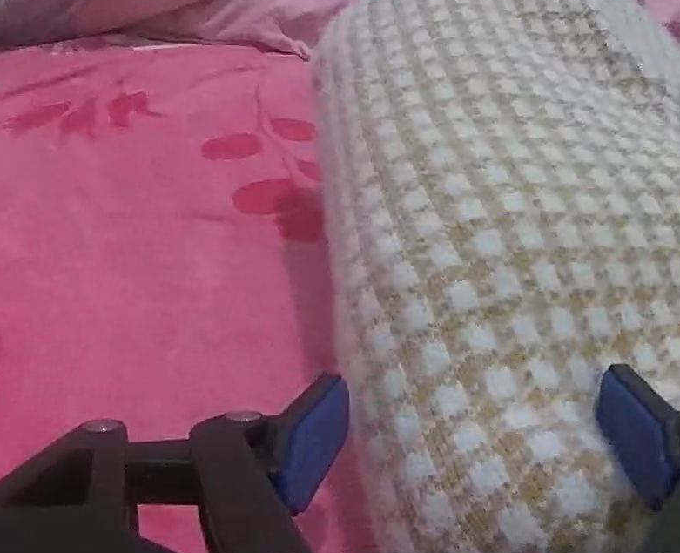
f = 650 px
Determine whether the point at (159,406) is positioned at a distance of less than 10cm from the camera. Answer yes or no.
no
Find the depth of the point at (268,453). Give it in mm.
105mm
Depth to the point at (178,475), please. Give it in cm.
9.5cm
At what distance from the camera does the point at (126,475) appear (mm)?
90mm
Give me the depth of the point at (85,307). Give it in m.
0.252m
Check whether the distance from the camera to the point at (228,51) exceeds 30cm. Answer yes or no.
yes
